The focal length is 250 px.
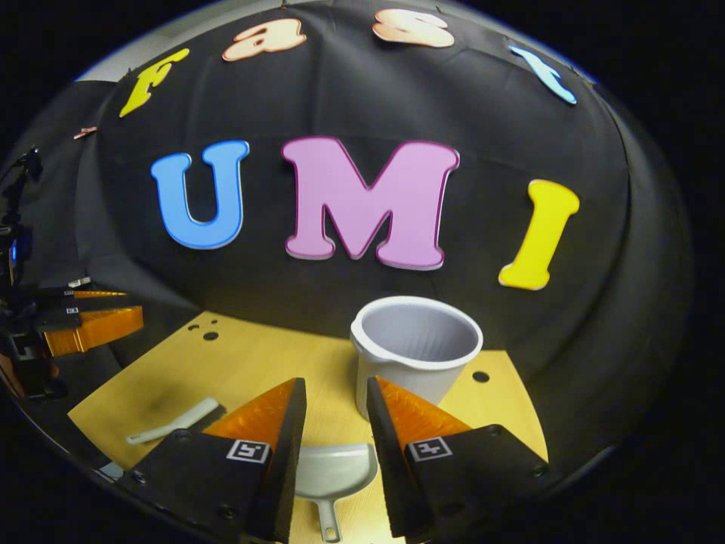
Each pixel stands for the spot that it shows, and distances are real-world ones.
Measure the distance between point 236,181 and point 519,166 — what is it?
633 mm

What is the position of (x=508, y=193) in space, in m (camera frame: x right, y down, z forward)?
(0.336, -0.201, 0.447)

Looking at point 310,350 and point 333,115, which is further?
point 310,350

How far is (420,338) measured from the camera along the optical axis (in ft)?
1.718

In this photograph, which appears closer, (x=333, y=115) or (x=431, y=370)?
(x=431, y=370)

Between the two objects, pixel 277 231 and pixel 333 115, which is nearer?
pixel 333 115

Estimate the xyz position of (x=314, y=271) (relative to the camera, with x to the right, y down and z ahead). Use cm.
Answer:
(-11.5, -0.1, 57.3)

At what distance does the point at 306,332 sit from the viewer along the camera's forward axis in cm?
70.3

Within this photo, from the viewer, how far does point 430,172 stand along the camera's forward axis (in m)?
0.441

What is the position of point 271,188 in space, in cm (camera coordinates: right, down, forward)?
(-19.1, -20.6, 46.5)

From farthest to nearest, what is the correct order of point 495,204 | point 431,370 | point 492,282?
point 492,282, point 495,204, point 431,370

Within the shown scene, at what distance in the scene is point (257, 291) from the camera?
0.627m

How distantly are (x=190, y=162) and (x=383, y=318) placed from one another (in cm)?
61.6

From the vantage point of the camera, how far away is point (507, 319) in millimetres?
609

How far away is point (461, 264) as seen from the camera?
1.785ft

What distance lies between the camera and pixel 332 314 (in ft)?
2.118

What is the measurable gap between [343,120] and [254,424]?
0.524 m

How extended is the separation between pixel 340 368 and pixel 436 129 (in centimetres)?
66.0

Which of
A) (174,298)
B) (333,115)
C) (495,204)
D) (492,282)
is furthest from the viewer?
(174,298)

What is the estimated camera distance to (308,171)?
0.447 metres

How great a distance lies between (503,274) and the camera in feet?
1.784

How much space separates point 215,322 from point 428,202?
0.777 m

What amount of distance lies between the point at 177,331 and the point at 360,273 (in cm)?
65.5
